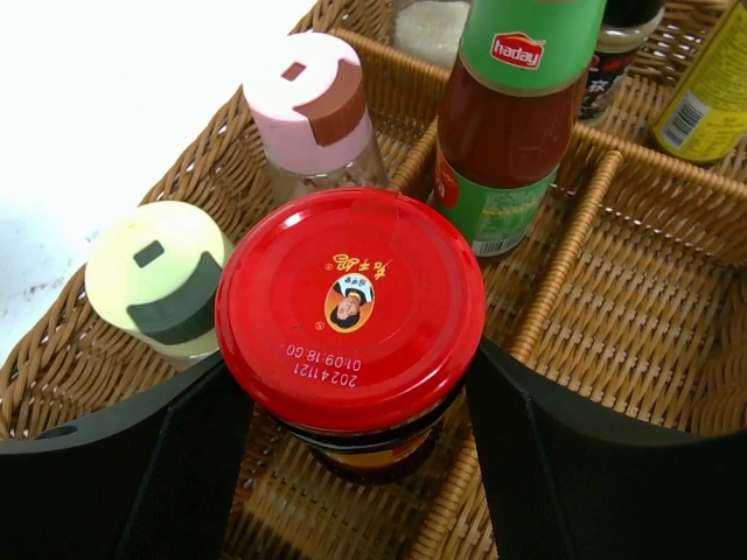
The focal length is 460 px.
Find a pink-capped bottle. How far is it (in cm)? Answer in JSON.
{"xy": [306, 88], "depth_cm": 17.3}
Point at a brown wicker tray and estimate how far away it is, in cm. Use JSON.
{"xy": [654, 303], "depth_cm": 24.2}
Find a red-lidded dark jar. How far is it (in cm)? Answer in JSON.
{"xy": [350, 306], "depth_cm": 10.5}
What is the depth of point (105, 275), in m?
0.15
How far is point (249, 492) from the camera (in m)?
0.22
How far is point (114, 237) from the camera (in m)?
0.15
